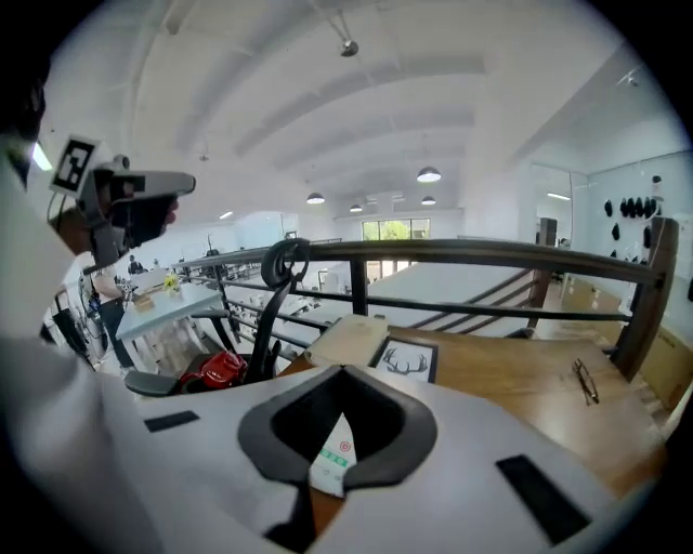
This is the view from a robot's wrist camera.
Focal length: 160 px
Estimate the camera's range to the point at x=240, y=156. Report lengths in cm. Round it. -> approximately 326 cm
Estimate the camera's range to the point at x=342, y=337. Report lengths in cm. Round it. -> approximately 44 cm
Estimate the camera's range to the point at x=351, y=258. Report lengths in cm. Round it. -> approximately 62 cm
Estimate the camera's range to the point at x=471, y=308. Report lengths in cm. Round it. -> approximately 48 cm
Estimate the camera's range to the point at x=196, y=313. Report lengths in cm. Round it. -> approximately 74 cm
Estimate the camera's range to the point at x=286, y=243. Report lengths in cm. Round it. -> approximately 46 cm
